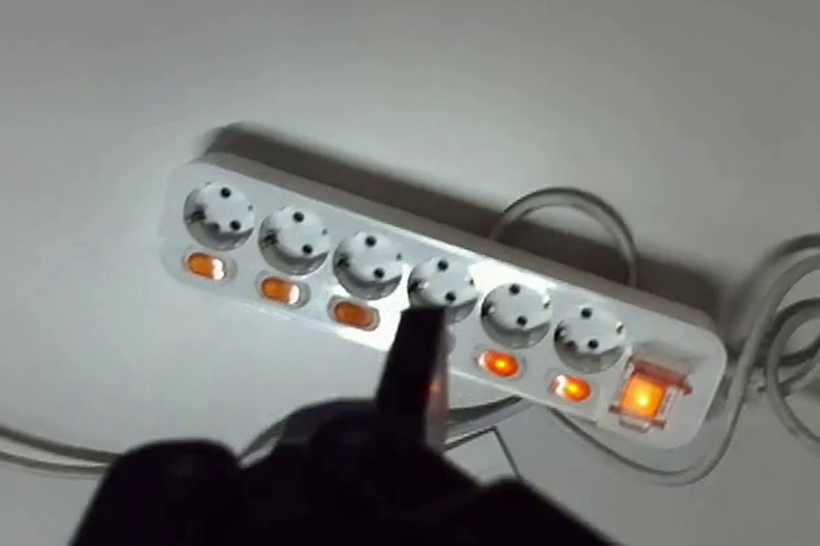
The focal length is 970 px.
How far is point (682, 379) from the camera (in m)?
0.528
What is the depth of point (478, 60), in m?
0.539
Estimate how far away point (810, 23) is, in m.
0.533
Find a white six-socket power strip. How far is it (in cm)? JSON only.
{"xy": [569, 342], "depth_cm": 54.4}
